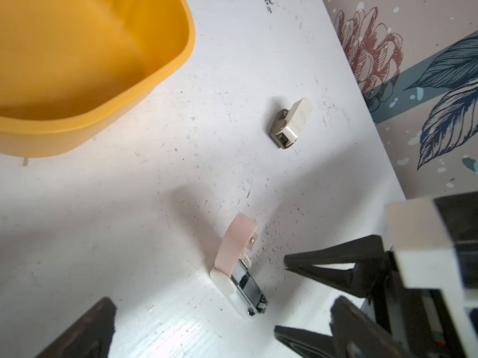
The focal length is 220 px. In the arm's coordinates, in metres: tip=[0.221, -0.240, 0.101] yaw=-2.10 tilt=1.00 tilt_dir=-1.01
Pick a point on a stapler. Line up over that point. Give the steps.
Stapler: at (236, 258)
Spot straight below the gripper: (146, 294)
Offset right in the picture ~ 0.042 m
Offset up in the picture ~ 0.023 m
Picture right, in the arm's axes = (cos(yaw), sin(yaw)) = (cos(-2.10), sin(-2.10)) = (-0.505, -0.863)
Picture up, in the arm's axes = (-sin(yaw), cos(yaw)) = (0.863, -0.505)
Move = offset right * picture right + offset up * picture up = 0.042 * (-0.505, -0.863) + 0.023 * (0.863, -0.505) = (-0.001, -0.048) m
New position = tip + move = (0.221, -0.240) + (-0.001, -0.048) = (0.220, -0.288) m
Length of the move = sqrt((-0.001)**2 + (-0.048)**2) = 0.048 m
Lined up to begin with (within 0.02 m)? 0.048 >= 0.02, so no
